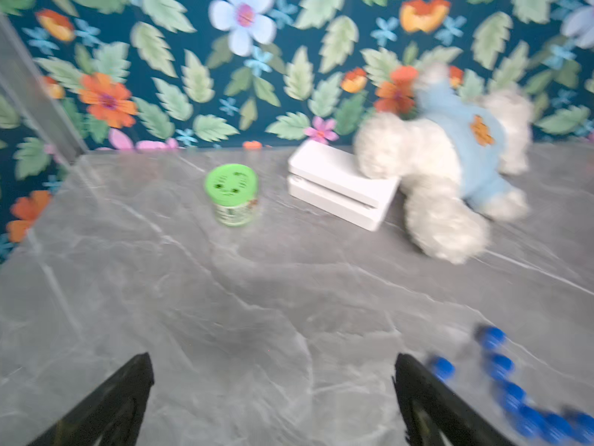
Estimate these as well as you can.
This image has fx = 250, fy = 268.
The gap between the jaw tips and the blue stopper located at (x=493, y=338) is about 26.8 centimeters.
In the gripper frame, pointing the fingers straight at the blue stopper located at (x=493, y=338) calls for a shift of 21.2 centimeters to the right and 11.9 centimeters down.
